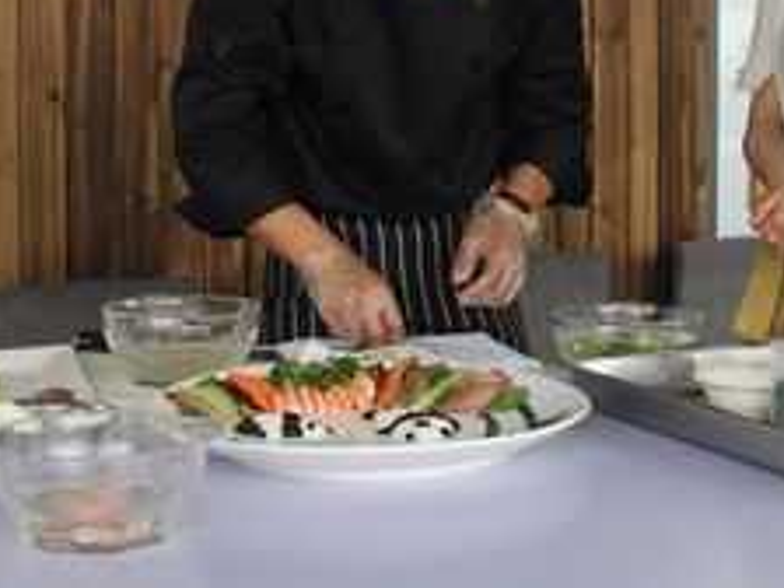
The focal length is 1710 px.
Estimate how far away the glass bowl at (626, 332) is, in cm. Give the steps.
Endpoints: (551, 337), (702, 318)
True size ≈ 16.5 cm
Size in the image = √((702 - 551)² + (337 - 318)²) = 152 px
Distance = focal length × true size / size in the image = 1710 × 16.5 / 152 = 185.6 cm
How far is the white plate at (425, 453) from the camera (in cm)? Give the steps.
Endpoints: (247, 468), (591, 398)
True size ≈ 29.7 cm
Size in the image = √((591 - 247)² + (468 - 398)²) = 351 px
Distance = focal length × true size / size in the image = 1710 × 29.7 / 351 = 144.7 cm
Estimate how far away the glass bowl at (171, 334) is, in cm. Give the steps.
Endpoints: (103, 337), (258, 337)
True size ≈ 15.9 cm
Size in the image = 258 - 103 = 155 px
Distance = focal length × true size / size in the image = 1710 × 15.9 / 155 = 175.4 cm
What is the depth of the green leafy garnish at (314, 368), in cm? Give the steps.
Endpoints: (270, 375), (361, 368)
True size ≈ 8.6 cm
Size in the image = √((361 - 270)² + (375 - 368)²) = 91 px
Distance = focal length × true size / size in the image = 1710 × 8.6 / 91 = 161.6 cm
